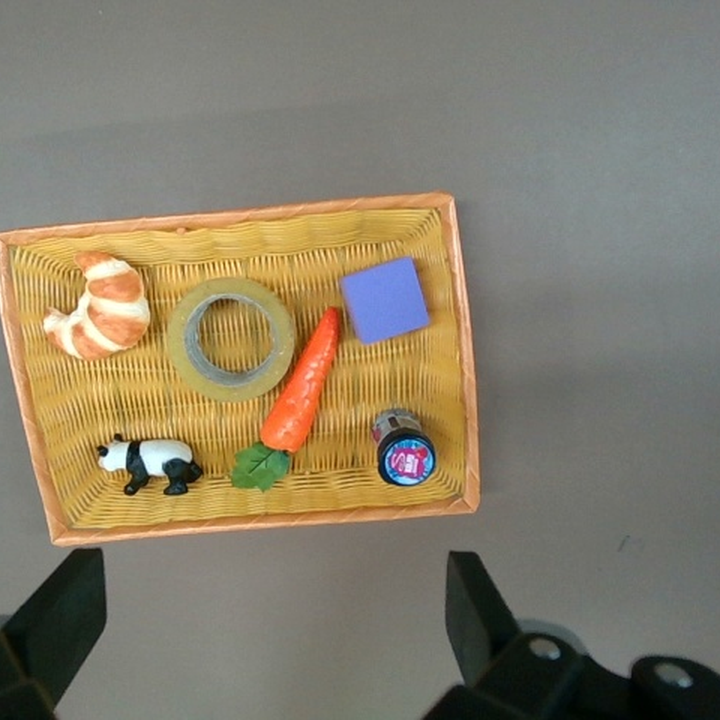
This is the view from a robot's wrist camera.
Tell me how wide the purple block at (383, 293) is. In millimeters, please.

63 millimetres wide.

Is the tape at (212, 381)'s width bigger than 50 millimetres? Yes or no?

Yes

How far from the camera would you say the croissant at (108, 321) is, in millimeters?

It's 506 millimetres away.

